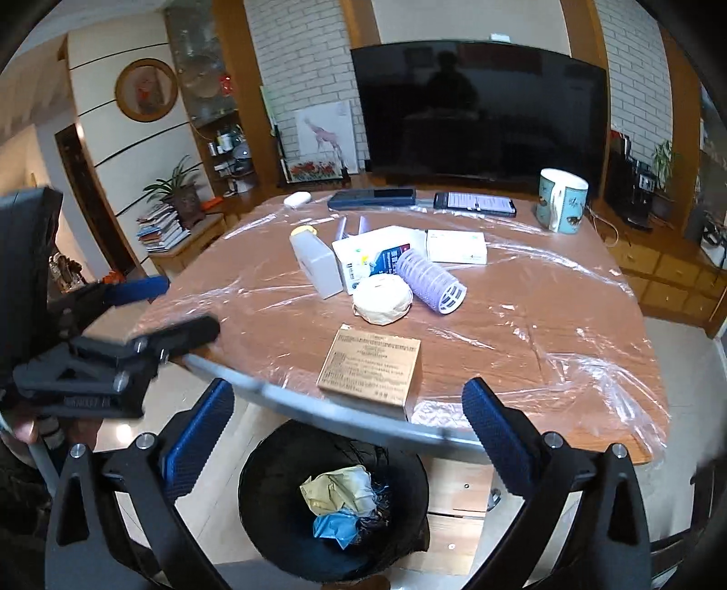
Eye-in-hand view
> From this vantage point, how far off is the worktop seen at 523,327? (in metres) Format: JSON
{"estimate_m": 0.230}
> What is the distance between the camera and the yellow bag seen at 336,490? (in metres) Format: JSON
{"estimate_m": 0.362}
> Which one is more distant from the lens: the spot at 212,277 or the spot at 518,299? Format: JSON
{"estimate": "spot at 212,277"}
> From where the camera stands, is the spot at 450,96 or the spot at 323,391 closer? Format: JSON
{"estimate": "spot at 323,391"}
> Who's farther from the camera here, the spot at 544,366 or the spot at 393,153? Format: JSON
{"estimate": "spot at 393,153"}
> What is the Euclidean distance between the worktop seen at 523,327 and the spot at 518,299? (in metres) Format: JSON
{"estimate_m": 0.039}
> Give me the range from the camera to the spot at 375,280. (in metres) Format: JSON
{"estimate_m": 0.278}
